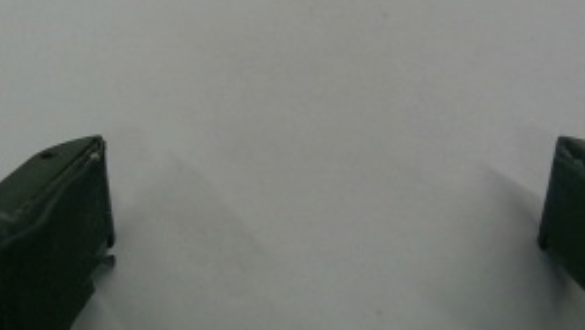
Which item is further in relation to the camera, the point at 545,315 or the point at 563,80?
the point at 563,80

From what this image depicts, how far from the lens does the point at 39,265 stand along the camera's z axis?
67 mm

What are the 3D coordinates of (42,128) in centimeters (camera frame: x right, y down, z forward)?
(-5.7, -0.8, 11.2)

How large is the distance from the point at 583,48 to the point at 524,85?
21mm

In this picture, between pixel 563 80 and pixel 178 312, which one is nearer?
pixel 178 312

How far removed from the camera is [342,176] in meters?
0.109

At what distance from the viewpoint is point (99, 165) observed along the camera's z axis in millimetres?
82

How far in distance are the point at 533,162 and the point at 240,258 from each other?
6.8 cm

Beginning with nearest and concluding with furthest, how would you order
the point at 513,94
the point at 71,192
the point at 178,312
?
the point at 71,192, the point at 178,312, the point at 513,94

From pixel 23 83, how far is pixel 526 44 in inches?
4.91

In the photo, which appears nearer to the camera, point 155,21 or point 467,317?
point 467,317

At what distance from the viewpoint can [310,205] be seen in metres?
0.106

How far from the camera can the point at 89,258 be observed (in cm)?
8.1

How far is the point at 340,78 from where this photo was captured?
119 millimetres

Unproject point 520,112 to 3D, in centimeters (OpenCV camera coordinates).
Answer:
(5.3, -1.2, 11.6)

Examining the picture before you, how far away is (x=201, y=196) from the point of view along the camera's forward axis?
106mm

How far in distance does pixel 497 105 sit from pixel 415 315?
0.174 feet

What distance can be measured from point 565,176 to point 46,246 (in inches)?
3.11

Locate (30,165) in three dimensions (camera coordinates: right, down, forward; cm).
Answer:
(-4.0, 0.0, 7.5)

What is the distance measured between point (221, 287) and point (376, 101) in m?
0.055

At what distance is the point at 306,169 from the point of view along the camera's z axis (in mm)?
109

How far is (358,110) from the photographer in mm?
115

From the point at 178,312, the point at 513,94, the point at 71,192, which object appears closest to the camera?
the point at 71,192
